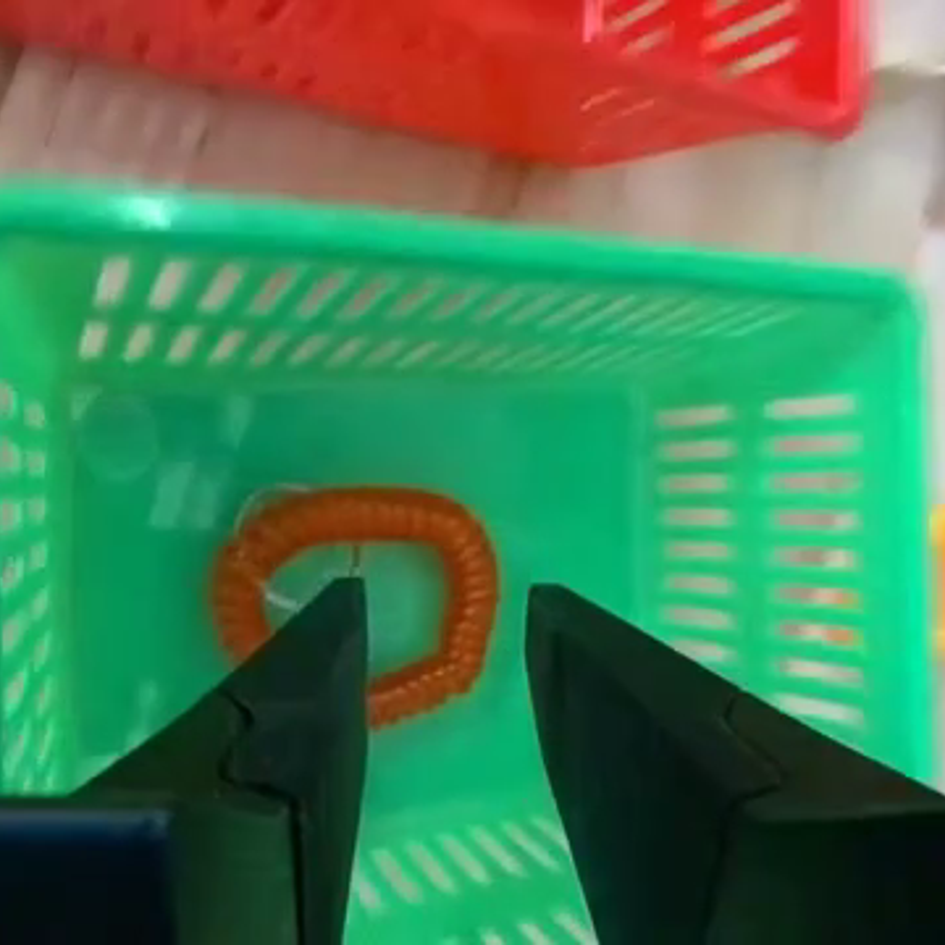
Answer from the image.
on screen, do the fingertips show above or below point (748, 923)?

In the picture, the fingertips are above point (748, 923).

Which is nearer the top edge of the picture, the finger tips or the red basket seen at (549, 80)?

The red basket seen at (549, 80) is closer to the top edge than the finger tips.

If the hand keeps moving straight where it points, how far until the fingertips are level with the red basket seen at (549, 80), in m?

Around 0.046 m forward.

